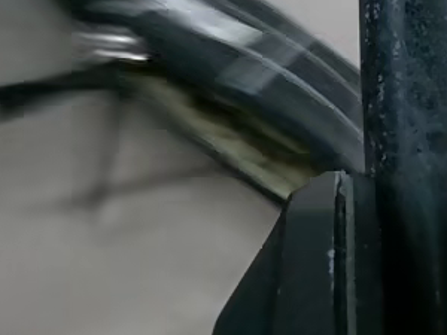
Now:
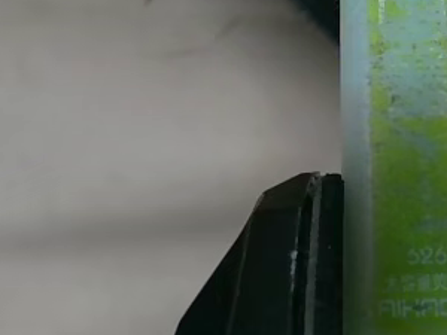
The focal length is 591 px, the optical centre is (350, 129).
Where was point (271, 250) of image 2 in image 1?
on the gripper
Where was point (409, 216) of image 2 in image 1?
moved
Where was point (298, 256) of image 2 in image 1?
on the gripper
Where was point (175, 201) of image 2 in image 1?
out of view
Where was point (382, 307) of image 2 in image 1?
moved
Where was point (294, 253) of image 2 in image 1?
on the gripper
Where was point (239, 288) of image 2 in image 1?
on the gripper
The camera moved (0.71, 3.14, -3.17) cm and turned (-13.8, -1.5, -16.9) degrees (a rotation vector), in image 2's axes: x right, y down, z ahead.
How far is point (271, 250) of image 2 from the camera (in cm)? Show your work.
In image 1: it moves with the camera, so can't triangulate
Depth ≈ 7.1 cm
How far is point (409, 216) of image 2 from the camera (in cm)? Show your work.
In image 1: it moved, so can't triangulate
Depth ≈ 8.5 cm
